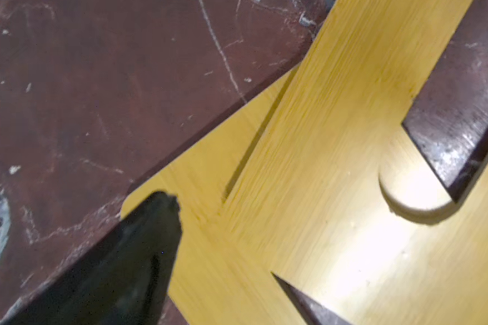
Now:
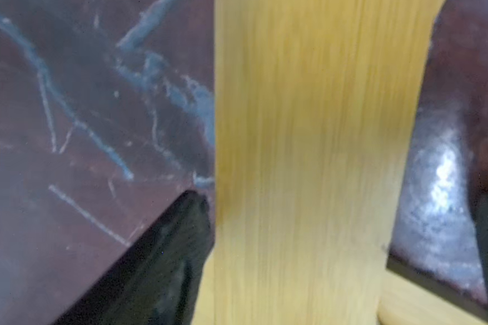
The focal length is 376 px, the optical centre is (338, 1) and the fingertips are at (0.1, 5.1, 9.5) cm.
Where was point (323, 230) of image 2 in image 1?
[380, 70]
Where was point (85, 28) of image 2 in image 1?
out of view
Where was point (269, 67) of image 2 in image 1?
out of view
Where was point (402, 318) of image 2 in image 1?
[395, 175]
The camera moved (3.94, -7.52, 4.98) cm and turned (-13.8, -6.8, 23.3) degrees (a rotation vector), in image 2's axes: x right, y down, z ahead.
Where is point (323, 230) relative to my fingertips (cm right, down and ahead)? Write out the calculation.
Same point in image 1: (380, 70)
Lens distortion: small
Without the rotation = (380, 70) rotated by (13.8, 6.8, -23.3) degrees = (430, -50)
Disparity in y = -50 - 230 = -280 px
Pixels from centre = -50 - 1 = -51 px
Depth = (focal length × move down - pixels from centre × move ahead) / disparity = (376 × (-7.52) - (-51) × 4.98) / (-280) = (-2827.52 - (-253.98)) / (-280) = -2573.54 / (-280) = 9.2 cm
Right of the camera ≈ -0.4 cm
Down from the camera ≈ 5.3 cm
Offset = (right, down, depth) - fingertips = (-0.4, 5.3, 9.2) - (0.1, 5.1, 9.5) = (-0.5, 0.2, -0.3) cm
Is that point where the fingertips would close? yes
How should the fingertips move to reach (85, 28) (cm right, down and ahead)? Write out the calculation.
Same point in image 1: out of view, so can't triangulate
Estimated depth ≈ 9.3 cm
Right of the camera = (x - centre x) × depth / focal length = (85 - 338) × 9.3 / 376 = -6.3 cm
Down from the camera = (y - centre y) × depth / focal length = (28 - 1) × 9.3 / 376 = 0.7 cm
Offset = (right, down, depth) - fingertips = (-6.3, 0.7, 9.3) - (0.1, 5.1, 9.5) = (-6.4, -4.4, -0.2) cm
Is that point where the fingertips would close? no
